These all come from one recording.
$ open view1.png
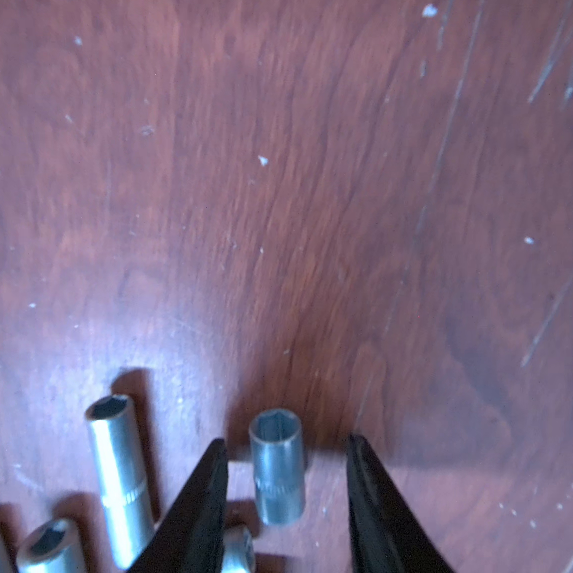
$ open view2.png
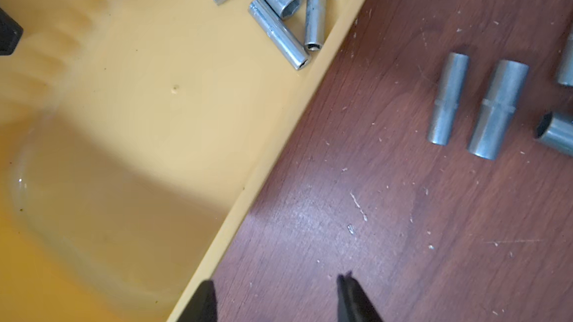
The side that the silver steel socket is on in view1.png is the left.
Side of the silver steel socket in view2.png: right.
